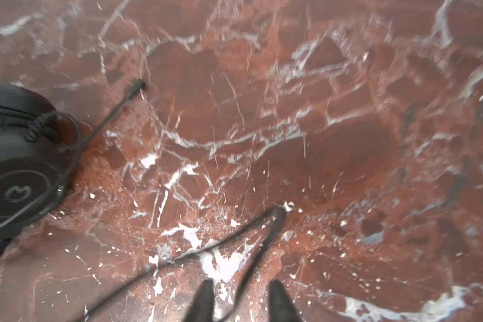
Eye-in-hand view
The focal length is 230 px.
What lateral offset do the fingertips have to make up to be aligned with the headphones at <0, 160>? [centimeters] Maybe 20.5 cm left.
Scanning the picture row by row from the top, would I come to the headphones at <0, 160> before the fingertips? Yes.
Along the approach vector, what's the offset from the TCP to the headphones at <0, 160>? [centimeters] 11.7 cm forward.
